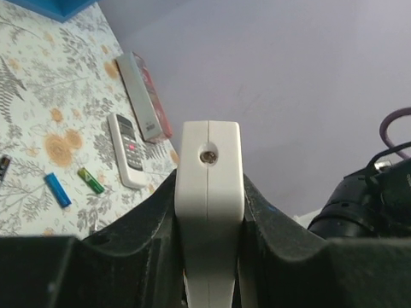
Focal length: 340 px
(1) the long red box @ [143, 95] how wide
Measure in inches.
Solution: 2.4
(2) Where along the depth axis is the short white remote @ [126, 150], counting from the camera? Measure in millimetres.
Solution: 545
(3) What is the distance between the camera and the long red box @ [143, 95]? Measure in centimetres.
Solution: 66.8
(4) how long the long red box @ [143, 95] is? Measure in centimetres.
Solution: 19.7
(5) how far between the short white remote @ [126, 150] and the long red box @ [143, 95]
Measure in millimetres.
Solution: 162
